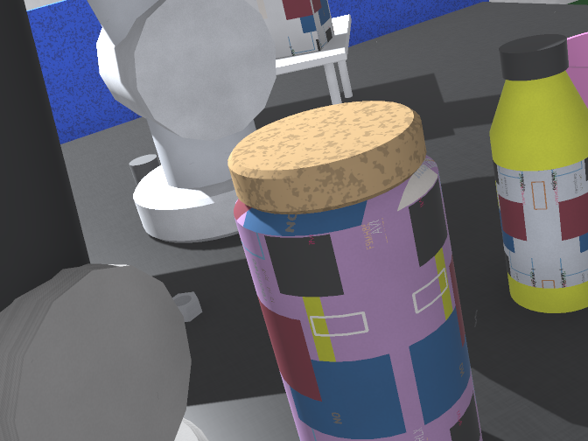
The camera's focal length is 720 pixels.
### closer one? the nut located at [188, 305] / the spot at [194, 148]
the nut located at [188, 305]

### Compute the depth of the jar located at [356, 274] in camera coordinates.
~0.221 m

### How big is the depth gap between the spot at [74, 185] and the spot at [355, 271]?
~0.546 m

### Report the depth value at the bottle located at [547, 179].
~0.337 m

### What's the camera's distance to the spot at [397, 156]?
~0.217 m

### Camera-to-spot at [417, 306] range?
~0.232 m

